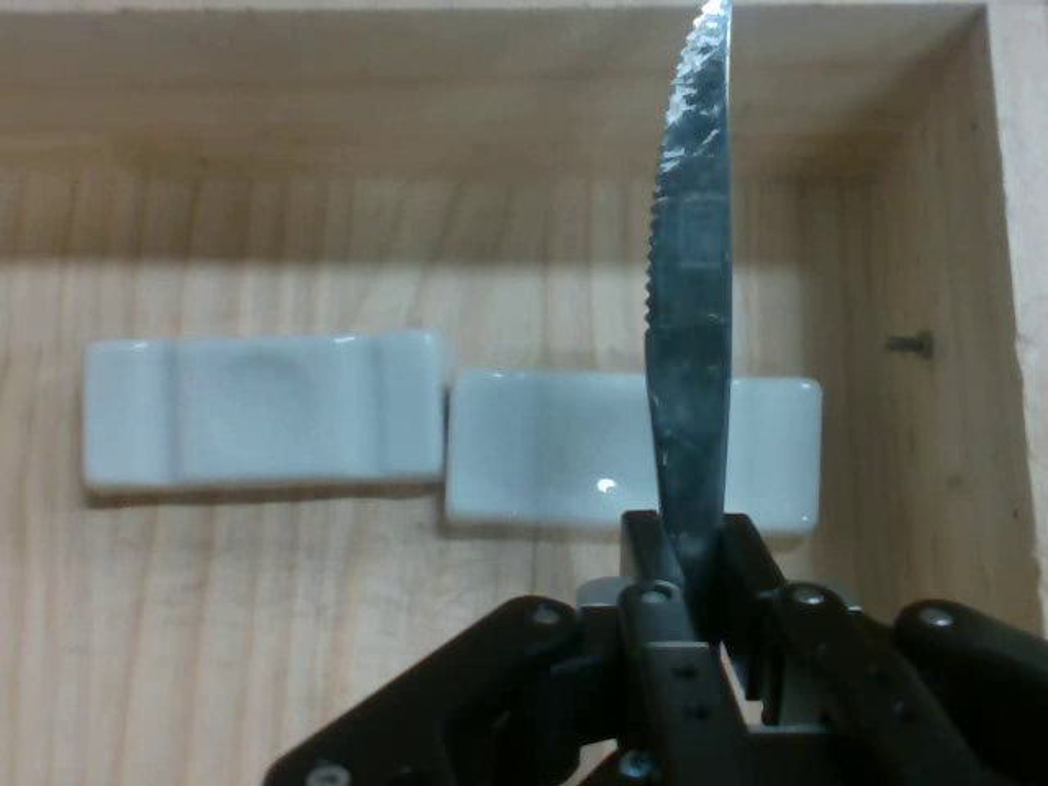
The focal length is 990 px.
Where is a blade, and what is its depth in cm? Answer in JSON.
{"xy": [690, 257], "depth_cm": 17.2}
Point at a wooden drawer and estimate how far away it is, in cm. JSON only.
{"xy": [347, 164], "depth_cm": 30.6}
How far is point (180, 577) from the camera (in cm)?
28.9
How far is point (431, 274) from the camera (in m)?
0.307
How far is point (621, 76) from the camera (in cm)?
26.0
